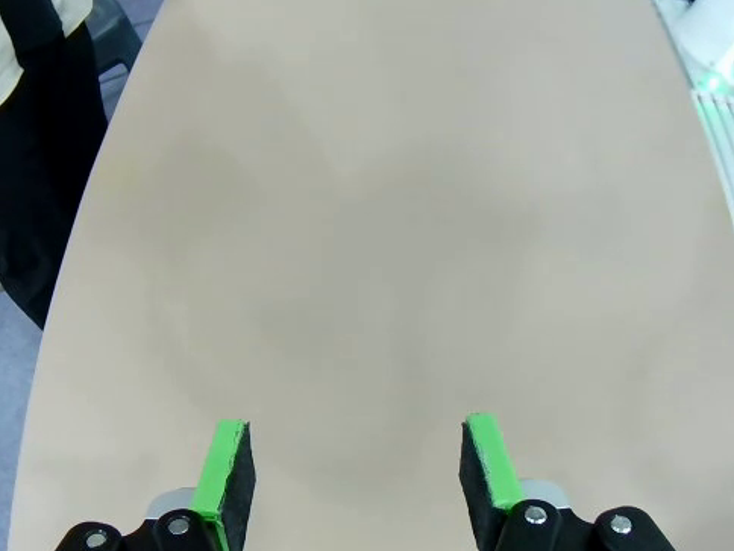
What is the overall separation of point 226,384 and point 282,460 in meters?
0.07

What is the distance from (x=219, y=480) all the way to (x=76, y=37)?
0.80 m

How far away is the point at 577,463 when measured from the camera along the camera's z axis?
34.9cm

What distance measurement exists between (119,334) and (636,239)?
1.390 feet

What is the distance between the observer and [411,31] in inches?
20.89

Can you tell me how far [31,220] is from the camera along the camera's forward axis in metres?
0.74

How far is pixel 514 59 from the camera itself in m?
0.51

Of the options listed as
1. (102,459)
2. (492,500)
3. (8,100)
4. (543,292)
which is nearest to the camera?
(492,500)

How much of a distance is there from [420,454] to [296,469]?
0.275 ft

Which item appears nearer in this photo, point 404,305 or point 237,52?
point 404,305

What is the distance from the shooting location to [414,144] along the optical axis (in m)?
0.46

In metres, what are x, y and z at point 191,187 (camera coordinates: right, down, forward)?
(-0.147, -0.075, 0.444)

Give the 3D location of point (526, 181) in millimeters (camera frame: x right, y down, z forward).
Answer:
(135, -80, 449)

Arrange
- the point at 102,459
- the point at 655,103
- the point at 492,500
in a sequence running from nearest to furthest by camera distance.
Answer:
the point at 492,500 < the point at 102,459 < the point at 655,103

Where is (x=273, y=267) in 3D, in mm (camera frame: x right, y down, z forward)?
(-70, -6, 412)

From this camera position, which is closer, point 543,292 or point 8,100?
point 543,292

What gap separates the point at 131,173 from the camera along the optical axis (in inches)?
17.81

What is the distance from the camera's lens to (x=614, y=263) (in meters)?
0.42

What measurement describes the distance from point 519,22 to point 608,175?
0.696 feet

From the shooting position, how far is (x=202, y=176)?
0.45 meters

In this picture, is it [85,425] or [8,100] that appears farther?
[8,100]

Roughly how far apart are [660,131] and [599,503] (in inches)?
14.06

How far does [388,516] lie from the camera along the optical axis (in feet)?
1.10
